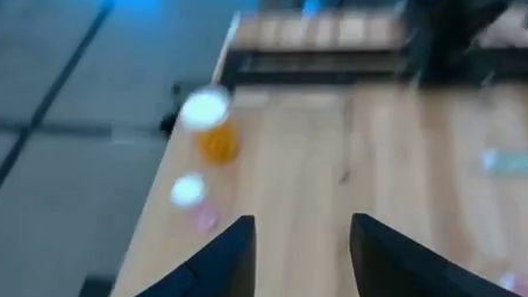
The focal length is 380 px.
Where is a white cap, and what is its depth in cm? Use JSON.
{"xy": [206, 106], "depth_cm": 36.0}
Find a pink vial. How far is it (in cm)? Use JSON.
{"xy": [190, 199], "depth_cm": 31.1}
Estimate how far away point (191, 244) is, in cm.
35.2
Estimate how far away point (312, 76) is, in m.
0.653
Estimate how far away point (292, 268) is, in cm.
47.7
